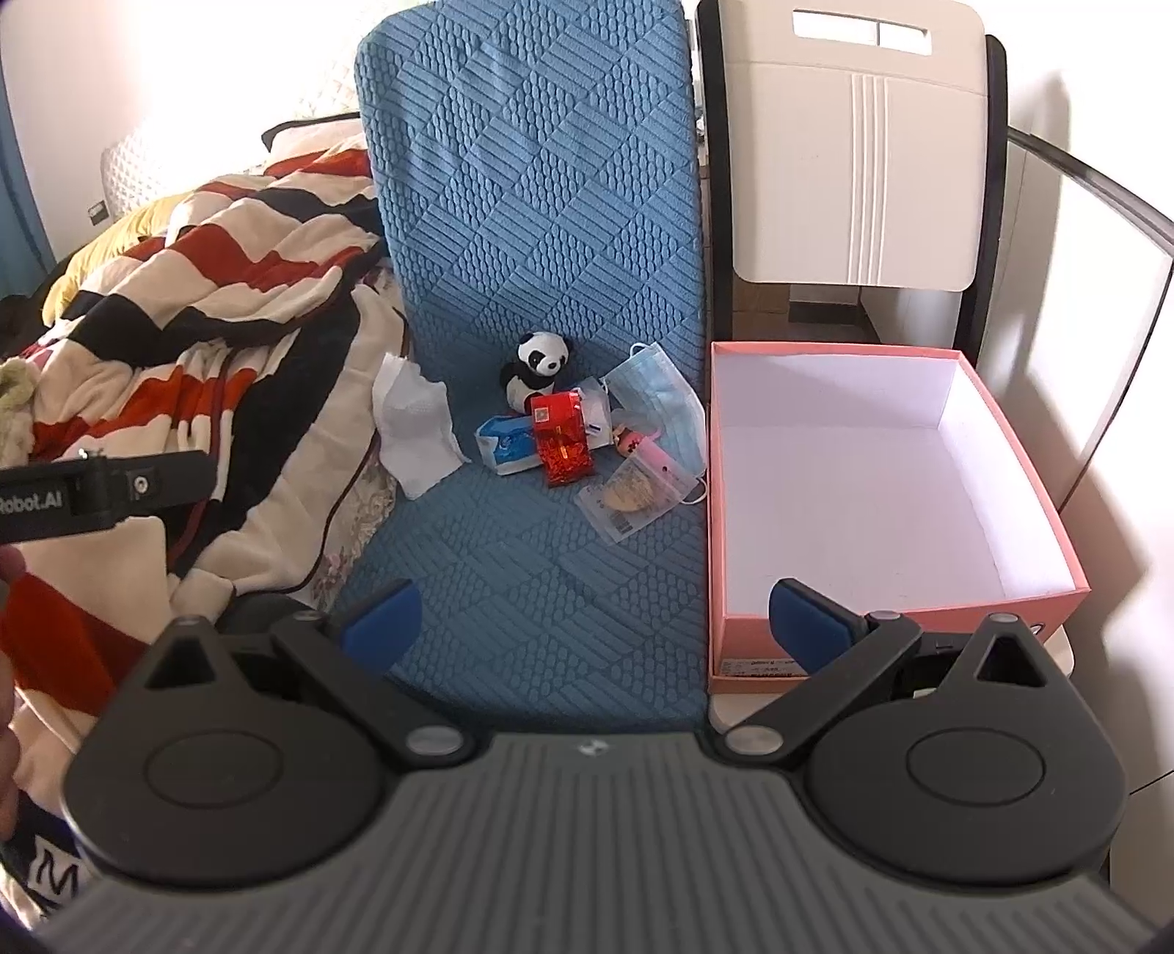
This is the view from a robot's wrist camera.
the red packet width estimate - 53 millimeters
face mask (x, y) - (655, 400)
blue textured mat (x, y) - (536, 558)
